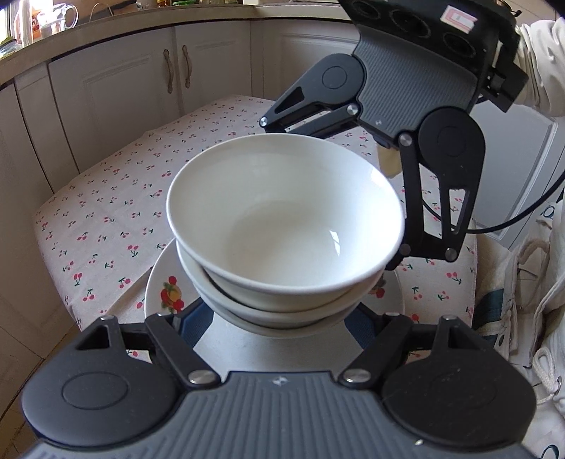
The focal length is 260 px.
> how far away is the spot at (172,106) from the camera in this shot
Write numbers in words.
sixty-nine centimetres
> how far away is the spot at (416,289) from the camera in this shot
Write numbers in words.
twenty-two centimetres
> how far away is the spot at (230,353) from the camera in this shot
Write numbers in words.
eighteen centimetres
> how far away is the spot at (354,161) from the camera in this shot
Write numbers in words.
fourteen centimetres
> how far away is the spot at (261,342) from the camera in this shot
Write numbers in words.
eighteen centimetres
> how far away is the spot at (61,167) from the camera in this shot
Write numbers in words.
forty-six centimetres
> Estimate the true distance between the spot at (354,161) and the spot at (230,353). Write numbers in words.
fifteen centimetres
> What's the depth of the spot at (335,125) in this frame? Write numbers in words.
sixteen centimetres
